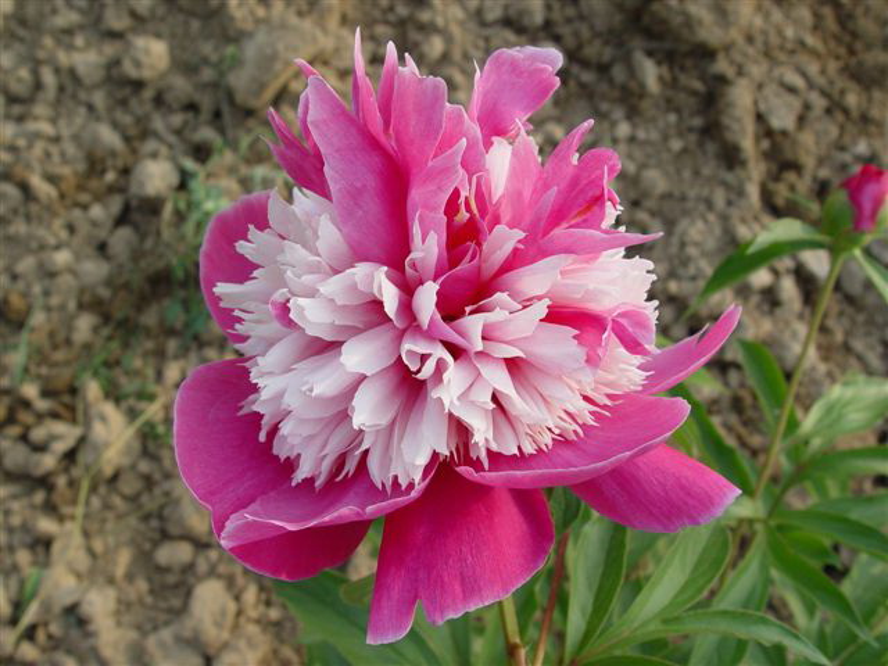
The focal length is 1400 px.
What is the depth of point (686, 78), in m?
0.659
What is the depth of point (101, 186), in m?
0.638
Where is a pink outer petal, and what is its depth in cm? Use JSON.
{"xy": [587, 448], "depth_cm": 31.6}
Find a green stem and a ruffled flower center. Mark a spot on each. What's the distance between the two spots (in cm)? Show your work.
Green stem: at (797, 373), depth ≈ 44.2 cm
Ruffled flower center: at (432, 340), depth ≈ 31.1 cm
Offset in the image plane ≈ 11.4 cm
Depth offset = 44.2 − 31.1 = 13.1 cm
Total distance = √(offset in the image plane² + depth offset²) = √(11.4² + 13.1²) = 17.4 cm
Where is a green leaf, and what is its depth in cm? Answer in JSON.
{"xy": [762, 254], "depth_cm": 42.8}
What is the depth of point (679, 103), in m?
0.660
